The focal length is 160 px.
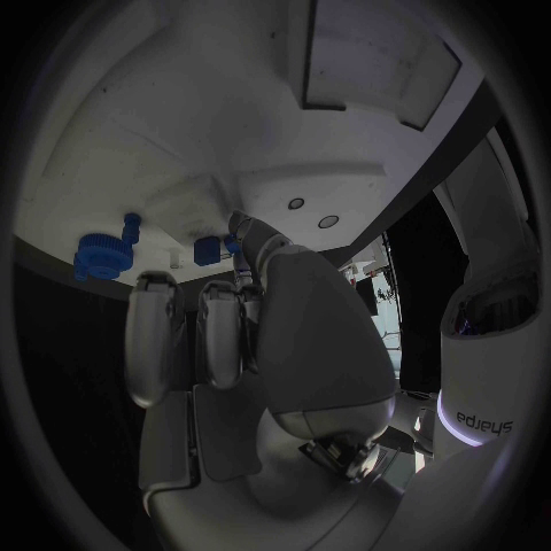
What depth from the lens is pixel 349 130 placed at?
68 mm

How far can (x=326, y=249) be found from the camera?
25.1cm

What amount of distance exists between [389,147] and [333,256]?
245 mm

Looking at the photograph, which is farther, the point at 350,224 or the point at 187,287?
the point at 187,287

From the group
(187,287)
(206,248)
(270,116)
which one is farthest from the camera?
(187,287)

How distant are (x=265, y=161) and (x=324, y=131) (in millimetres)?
37

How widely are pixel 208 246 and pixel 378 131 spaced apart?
14.8 cm

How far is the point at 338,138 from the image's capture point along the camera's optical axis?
2.87 inches

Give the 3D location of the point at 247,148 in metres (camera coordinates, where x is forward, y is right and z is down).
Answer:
(0.072, -0.013, -0.055)

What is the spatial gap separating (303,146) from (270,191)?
33 mm

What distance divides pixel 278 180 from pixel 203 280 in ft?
0.755

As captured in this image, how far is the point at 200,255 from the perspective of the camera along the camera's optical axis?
0.420 feet

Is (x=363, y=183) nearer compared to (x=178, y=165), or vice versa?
(x=178, y=165)

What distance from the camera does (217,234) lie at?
0.441 feet

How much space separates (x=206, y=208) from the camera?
102 millimetres

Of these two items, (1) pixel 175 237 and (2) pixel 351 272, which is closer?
(1) pixel 175 237

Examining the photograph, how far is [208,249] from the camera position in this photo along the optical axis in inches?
5.09

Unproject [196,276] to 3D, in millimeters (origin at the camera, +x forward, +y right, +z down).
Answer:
(239, -125, 2)

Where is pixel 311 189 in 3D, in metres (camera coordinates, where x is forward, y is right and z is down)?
(0.104, 0.029, -0.050)

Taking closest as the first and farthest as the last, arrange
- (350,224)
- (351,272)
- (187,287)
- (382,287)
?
(350,224) < (187,287) < (351,272) < (382,287)

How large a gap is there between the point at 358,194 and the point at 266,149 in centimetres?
8.7

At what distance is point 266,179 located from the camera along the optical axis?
91 millimetres

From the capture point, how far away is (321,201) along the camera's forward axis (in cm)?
11.7
